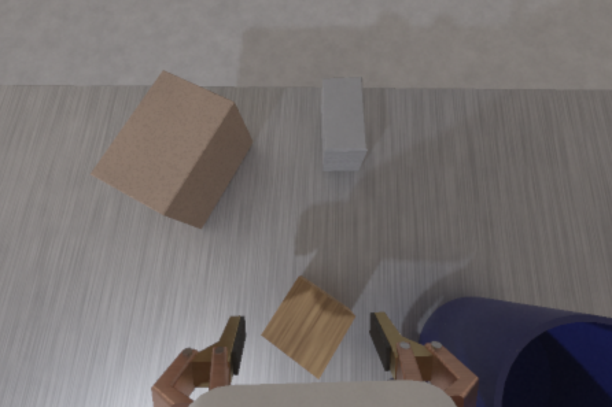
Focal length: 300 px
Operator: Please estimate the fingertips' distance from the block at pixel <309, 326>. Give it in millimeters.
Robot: 15 mm
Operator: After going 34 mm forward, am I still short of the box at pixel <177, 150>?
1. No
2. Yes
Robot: 2
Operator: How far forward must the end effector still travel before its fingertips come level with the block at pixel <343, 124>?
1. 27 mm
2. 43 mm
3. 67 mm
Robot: 3
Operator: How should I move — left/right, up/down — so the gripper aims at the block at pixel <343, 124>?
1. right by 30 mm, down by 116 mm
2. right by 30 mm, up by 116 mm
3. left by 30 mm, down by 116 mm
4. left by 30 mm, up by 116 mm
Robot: 2
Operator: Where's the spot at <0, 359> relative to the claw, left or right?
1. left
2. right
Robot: 1
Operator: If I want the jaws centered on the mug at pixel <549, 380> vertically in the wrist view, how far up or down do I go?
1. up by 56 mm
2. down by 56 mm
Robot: 2
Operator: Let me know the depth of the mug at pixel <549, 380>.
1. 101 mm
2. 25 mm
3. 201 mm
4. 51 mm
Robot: 3
